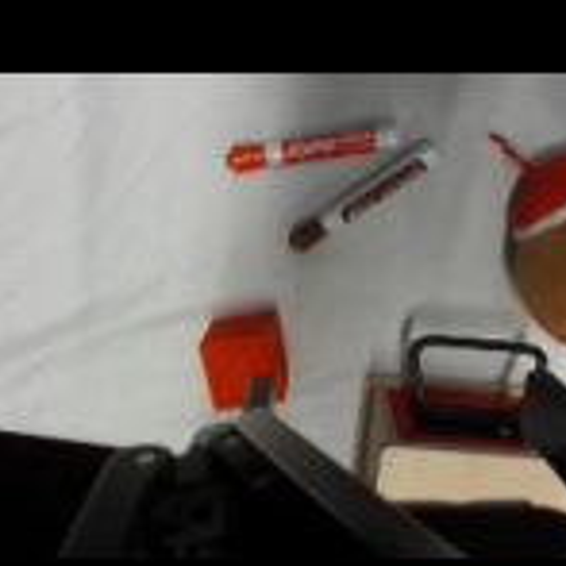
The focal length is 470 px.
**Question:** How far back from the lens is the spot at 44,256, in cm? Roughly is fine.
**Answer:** The camera is 38 cm from the spot at 44,256.

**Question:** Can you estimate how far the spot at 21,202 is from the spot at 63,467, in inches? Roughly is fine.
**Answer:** Just about 10 in.

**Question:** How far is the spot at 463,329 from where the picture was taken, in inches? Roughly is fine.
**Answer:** Its depth is about 15 in.

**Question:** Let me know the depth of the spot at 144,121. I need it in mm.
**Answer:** The camera is 349 mm from the spot at 144,121.

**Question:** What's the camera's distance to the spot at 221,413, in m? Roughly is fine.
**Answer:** It's roughly 0.41 m from the lens.

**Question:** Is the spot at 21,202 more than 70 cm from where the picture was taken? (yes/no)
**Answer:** no

